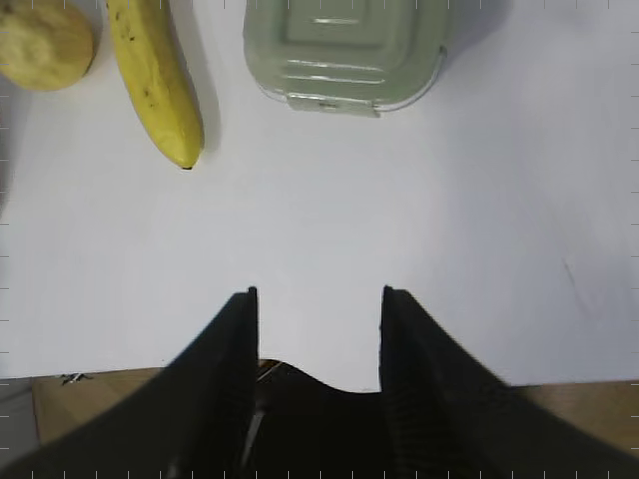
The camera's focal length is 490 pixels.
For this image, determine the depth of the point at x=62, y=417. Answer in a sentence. The estimated depth of the point at x=62, y=417 from the camera is 153.0 cm.
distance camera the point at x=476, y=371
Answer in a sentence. The point at x=476, y=371 lies at roughly 8.2 cm from the camera.
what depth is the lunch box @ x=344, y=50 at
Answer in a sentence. From where the picture was taken, the lunch box @ x=344, y=50 is about 23.0 cm away.
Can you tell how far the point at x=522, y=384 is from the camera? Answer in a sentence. The point at x=522, y=384 appears at a camera distance of 26.9 cm.
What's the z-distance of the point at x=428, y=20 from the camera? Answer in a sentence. The range from the camera to the point at x=428, y=20 is 22.1 cm.
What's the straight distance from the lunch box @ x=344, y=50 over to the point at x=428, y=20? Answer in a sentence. The straight-line distance between the lunch box @ x=344, y=50 and the point at x=428, y=20 is 4.0 cm.
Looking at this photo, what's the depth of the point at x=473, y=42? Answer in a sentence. From where the picture was taken, the point at x=473, y=42 is about 26.7 cm away.
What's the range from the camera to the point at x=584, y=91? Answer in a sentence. The point at x=584, y=91 is at a depth of 25.1 cm.
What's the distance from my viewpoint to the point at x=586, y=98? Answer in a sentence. From the viewpoint of this photo, the point at x=586, y=98 is 25.1 cm away.
